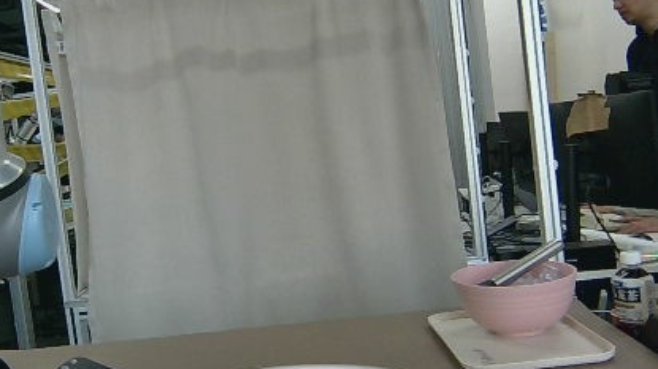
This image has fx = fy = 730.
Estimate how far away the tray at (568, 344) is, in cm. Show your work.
True span ≈ 25.2 cm
Opposite edges: (445, 341), (614, 348)
Span in pixels = √((614 − 445)² + (348 − 341)²) = 169 px
Depth = focal length × true span ÷ span in pixels = 730 × 25.2 ÷ 169 = 108.9 cm
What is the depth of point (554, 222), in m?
1.37
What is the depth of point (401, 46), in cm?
198.1
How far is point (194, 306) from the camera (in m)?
2.06
